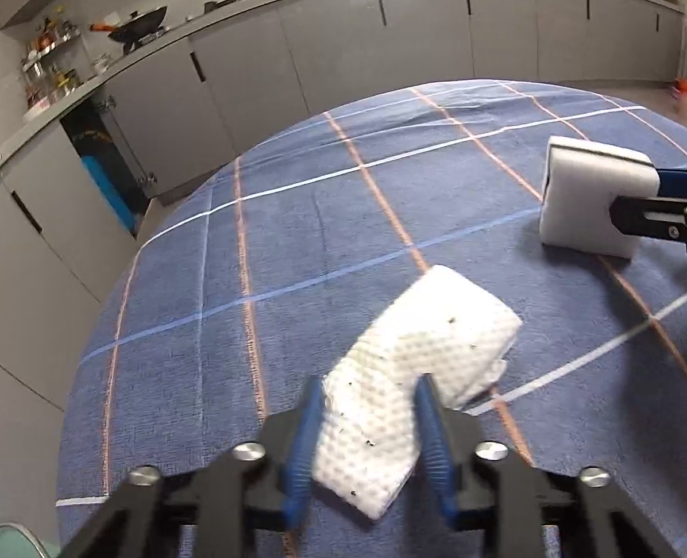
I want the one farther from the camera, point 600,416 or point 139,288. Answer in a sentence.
Out of point 600,416 and point 139,288, the one further from the camera is point 139,288.
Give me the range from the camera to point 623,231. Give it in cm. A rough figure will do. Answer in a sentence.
The photo places point 623,231 at a depth of 13 cm.
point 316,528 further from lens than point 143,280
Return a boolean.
false
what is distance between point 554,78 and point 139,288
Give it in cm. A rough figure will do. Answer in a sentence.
The distance of point 554,78 from point 139,288 is about 223 cm.
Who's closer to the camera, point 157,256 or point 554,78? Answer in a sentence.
Comparing how far point 157,256 and point 554,78 are from the camera, the nearer is point 157,256.
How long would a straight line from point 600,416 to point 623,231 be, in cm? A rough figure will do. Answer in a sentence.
Point 623,231 lies at a distance from point 600,416 of about 9 cm.
